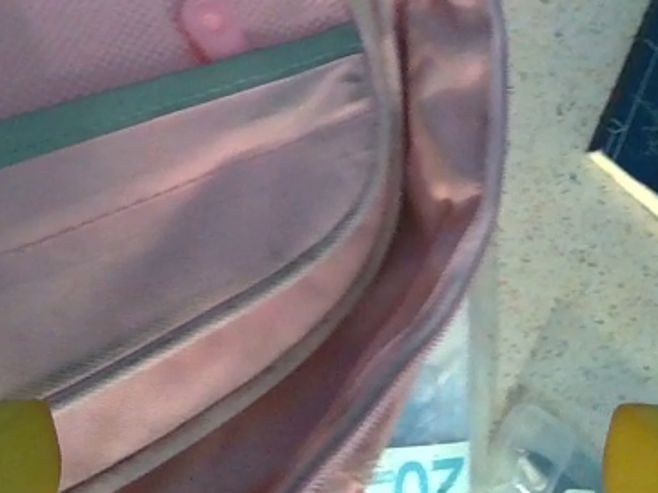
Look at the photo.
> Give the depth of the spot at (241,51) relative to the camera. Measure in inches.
7.3 in
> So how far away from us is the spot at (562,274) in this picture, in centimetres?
32.4 cm
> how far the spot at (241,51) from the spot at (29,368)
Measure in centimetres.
9.4 cm
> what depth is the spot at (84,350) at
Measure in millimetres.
163 mm
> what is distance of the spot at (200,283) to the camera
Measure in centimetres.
17.5 cm
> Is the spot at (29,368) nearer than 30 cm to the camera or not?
yes
